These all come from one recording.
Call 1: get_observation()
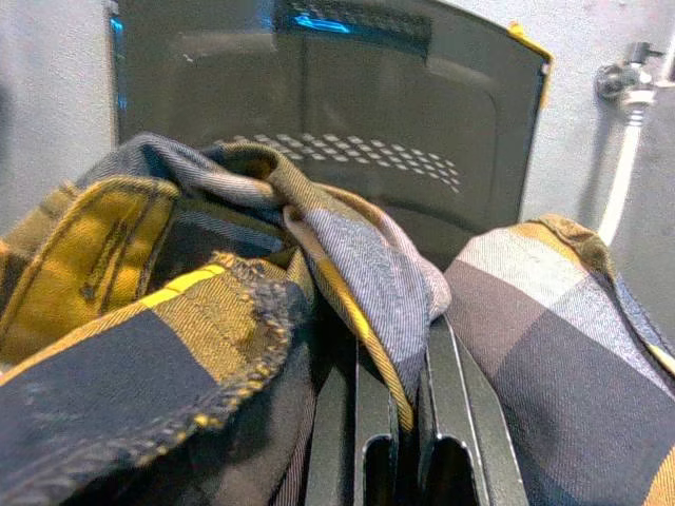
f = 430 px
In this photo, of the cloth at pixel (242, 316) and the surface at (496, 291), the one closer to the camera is the cloth at pixel (242, 316).
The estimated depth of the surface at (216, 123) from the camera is 0.44 metres.
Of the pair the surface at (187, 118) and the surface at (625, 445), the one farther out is the surface at (187, 118).
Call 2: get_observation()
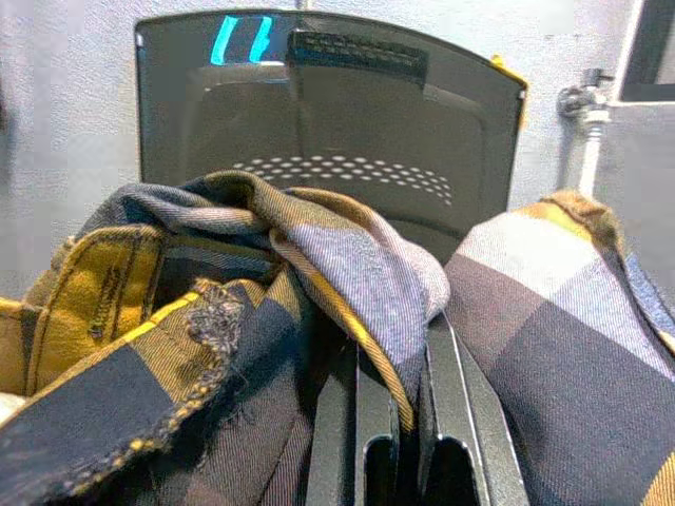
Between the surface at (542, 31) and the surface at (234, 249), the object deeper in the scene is the surface at (542, 31).
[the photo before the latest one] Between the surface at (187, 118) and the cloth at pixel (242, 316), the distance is 0.41 metres.
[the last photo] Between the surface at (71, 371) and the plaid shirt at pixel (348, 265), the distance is 0.05 metres.
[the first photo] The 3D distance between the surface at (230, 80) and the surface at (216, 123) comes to 0.04 metres.
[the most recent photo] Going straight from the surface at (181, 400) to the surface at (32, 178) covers 0.56 metres.
